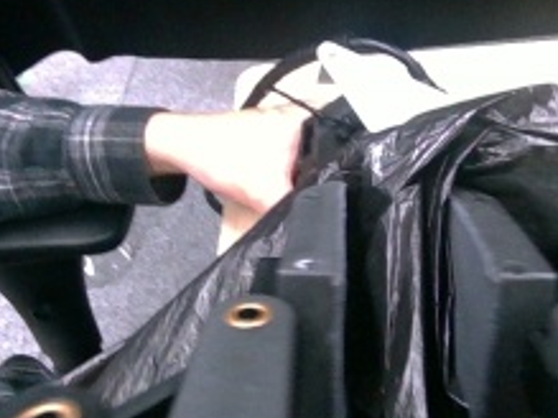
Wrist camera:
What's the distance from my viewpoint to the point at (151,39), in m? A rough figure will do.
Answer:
Approximately 1.36 m.
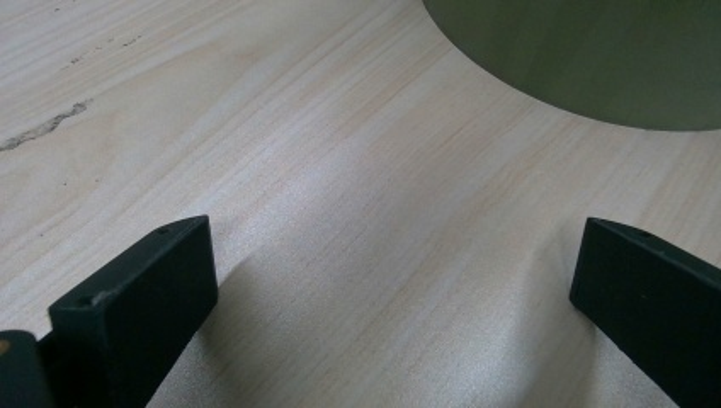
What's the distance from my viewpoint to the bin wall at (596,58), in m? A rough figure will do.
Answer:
Approximately 0.11 m.
